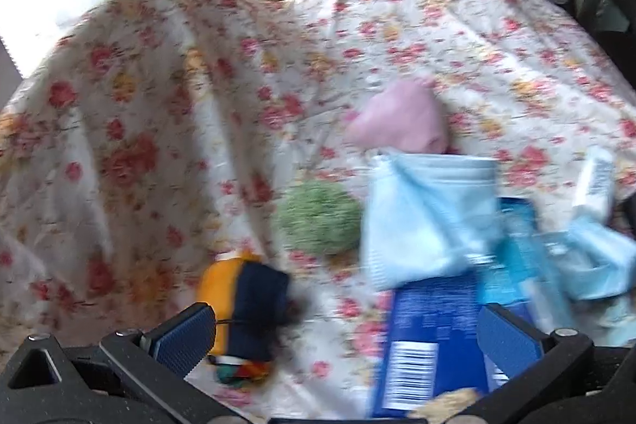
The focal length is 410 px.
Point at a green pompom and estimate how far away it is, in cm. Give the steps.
Location: (316, 217)
Endpoints: (316, 255), (320, 181)
Size in pixels = sqrt((320 - 316)**2 + (255 - 181)**2) = 74 px
Physical size ~ 5.6 cm
Depth = focal length * physical size / size in pixels = 410 * 5.6 / 74 = 31.0 cm
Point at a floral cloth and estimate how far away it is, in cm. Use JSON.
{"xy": [149, 151], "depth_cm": 27.8}
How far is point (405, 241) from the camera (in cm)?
21.7
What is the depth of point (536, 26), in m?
0.480
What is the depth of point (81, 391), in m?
0.060
